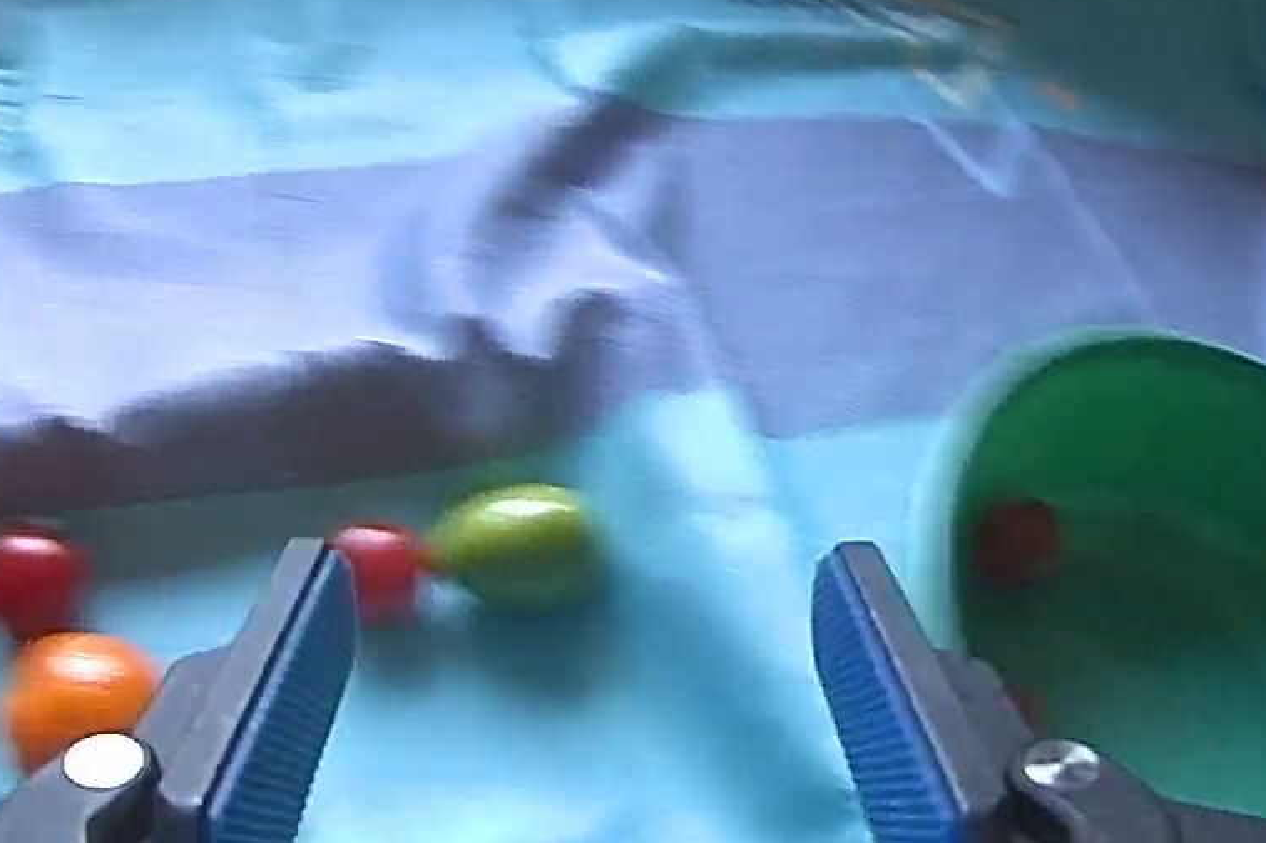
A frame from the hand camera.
The physical length of the green fruit located at (x=512, y=544) comes to roughly 1.7in.
Side to side, the width of the green fruit located at (x=512, y=544) is about 1.2in.
The range from the camera to the large orange located at (x=76, y=688) is 7.7in.
